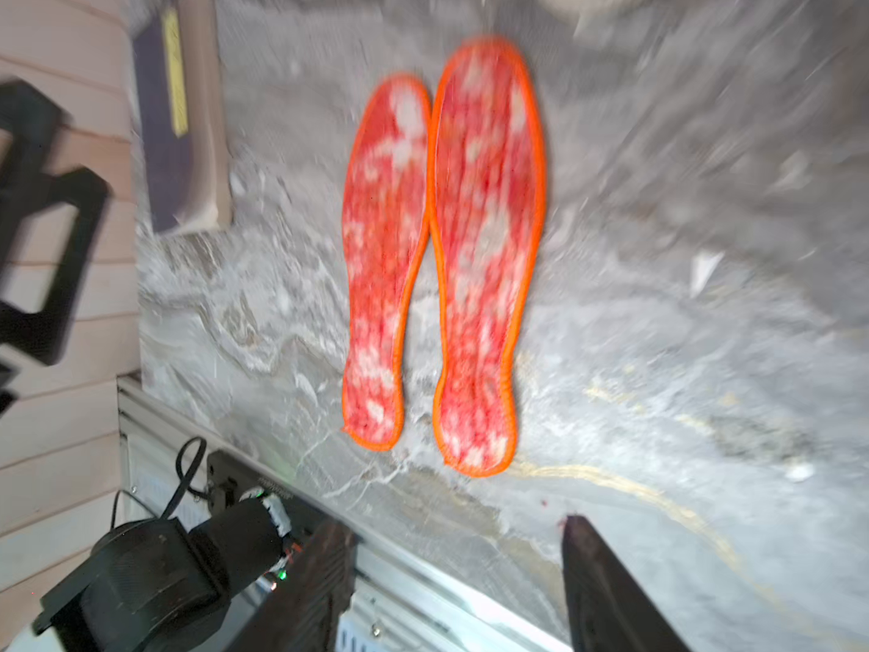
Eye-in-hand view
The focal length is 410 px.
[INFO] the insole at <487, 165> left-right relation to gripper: Right.
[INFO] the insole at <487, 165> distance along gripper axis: 19.1 centimetres.
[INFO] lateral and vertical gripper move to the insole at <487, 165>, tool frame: 1.6 centimetres right, 5.0 centimetres up.
